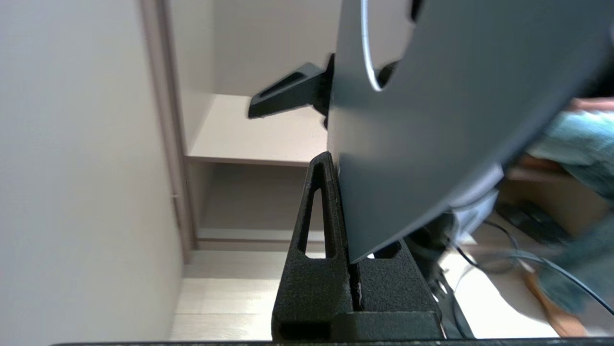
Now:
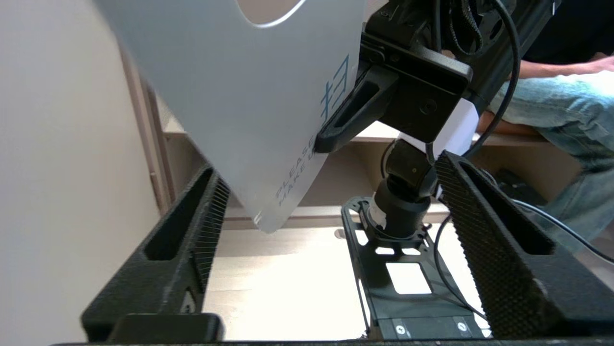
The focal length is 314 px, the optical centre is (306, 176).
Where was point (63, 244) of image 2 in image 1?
[90, 270]
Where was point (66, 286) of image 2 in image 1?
[90, 311]
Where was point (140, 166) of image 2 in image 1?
[164, 188]
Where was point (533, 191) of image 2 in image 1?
[558, 227]
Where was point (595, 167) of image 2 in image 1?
out of view
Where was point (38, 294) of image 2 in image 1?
[64, 320]
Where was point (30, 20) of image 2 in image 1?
[79, 63]
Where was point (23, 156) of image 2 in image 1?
[62, 189]
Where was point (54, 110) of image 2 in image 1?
[92, 143]
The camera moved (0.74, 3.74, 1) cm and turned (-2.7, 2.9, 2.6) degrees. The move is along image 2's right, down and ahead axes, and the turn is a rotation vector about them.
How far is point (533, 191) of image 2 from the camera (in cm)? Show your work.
Same point in image 1: (558, 227)
Lens distortion: small
Corrected for the turn = (558, 227) rotated by (2.7, -2.9, -2.6) degrees = (533, 200)
Shift in y = 200 - 191 = 9 px, too small to triangulate
Depth by eye ≈ 134.4 cm
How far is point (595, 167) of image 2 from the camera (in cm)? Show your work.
Same point in image 1: out of view, so can't triangulate
Depth by eye ≈ 94.9 cm
